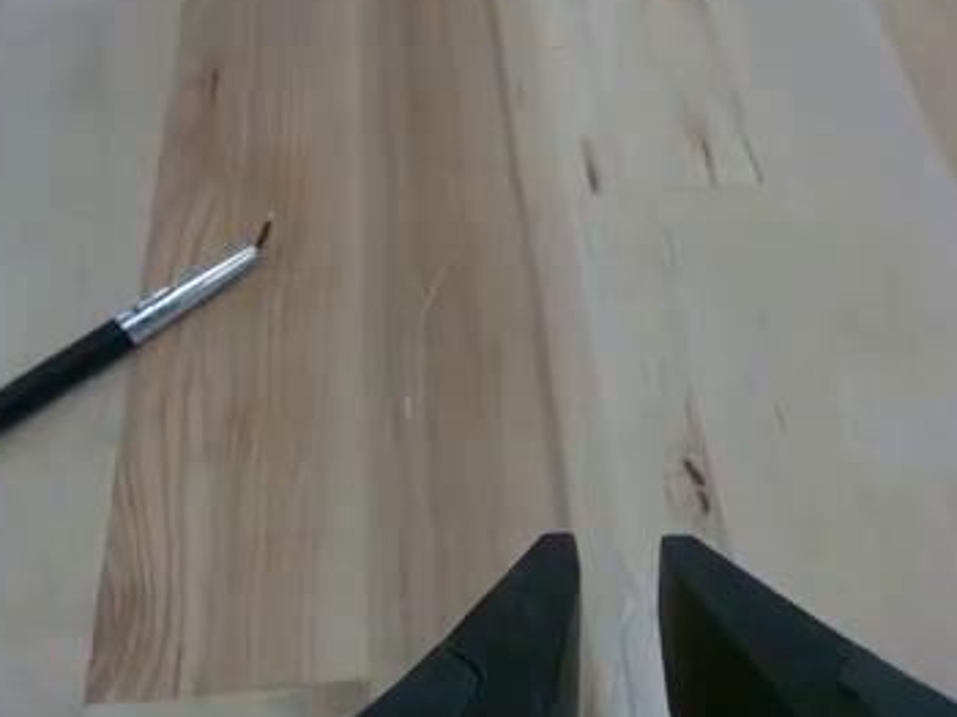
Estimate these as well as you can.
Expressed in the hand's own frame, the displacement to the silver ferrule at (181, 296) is 7.8 centimeters left, 1.7 centimeters up and 7.3 centimeters forward.
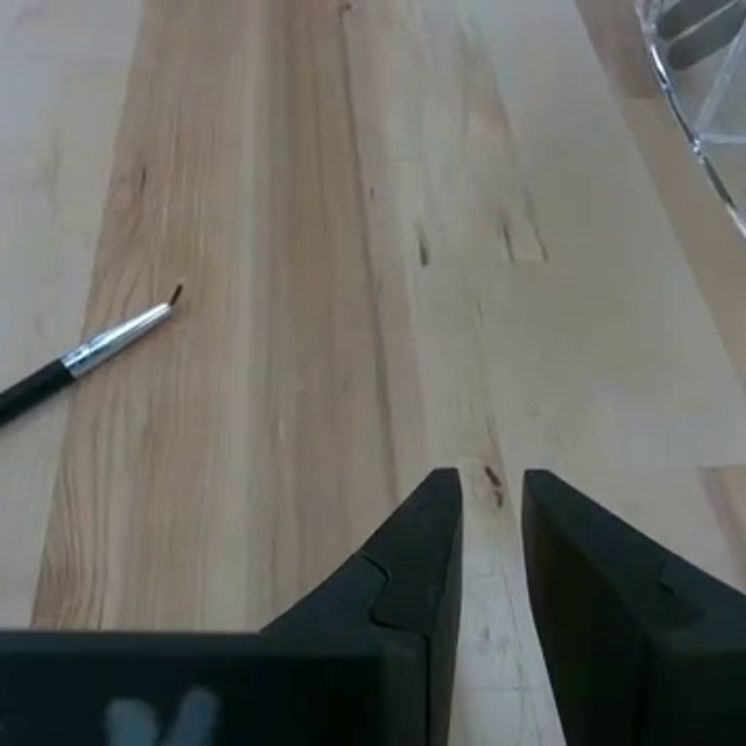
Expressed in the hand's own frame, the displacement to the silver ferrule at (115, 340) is 9.0 centimeters left, 0.4 centimeters up and 6.9 centimeters forward.
